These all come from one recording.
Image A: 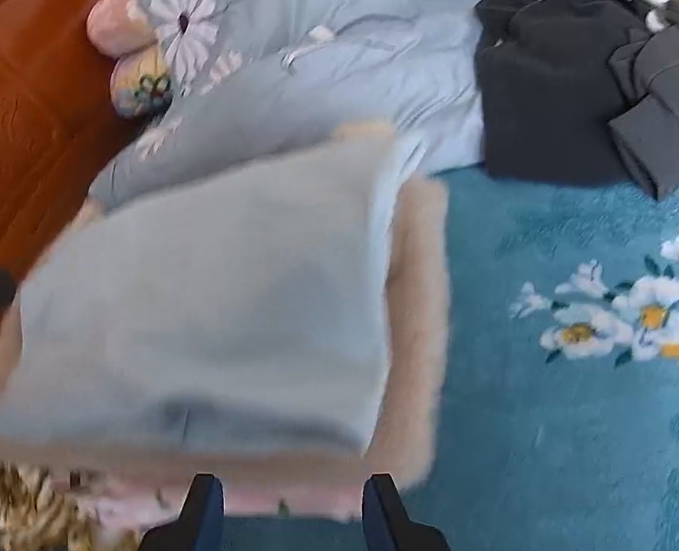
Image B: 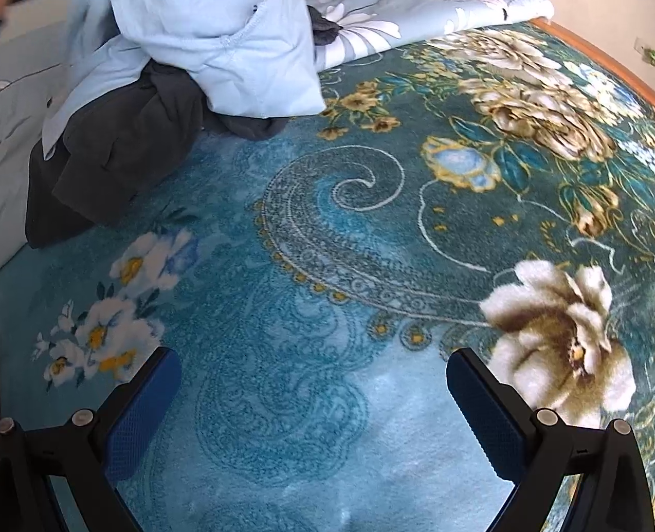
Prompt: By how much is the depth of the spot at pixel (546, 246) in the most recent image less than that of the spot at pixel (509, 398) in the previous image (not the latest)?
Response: 7.9 centimetres.

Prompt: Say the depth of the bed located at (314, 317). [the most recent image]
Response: Around 22.2 centimetres.

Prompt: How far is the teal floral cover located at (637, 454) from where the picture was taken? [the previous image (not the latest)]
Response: Around 24.2 centimetres.

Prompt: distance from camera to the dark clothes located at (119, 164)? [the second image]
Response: Around 24.2 centimetres.

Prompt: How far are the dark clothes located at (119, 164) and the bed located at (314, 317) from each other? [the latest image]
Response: Around 23.2 centimetres.

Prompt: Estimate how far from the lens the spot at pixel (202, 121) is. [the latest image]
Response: Around 28.0 centimetres.

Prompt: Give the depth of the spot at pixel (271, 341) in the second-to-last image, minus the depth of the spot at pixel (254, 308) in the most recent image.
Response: -5.1 centimetres.

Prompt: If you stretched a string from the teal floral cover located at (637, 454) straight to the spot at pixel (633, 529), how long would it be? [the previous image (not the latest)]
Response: Around 5.0 centimetres.

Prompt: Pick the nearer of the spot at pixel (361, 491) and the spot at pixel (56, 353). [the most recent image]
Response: The spot at pixel (361, 491).

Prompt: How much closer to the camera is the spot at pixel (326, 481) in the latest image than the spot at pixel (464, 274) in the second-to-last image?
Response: 22.9 centimetres.

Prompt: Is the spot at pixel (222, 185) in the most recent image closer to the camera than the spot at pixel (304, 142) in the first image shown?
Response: Yes.

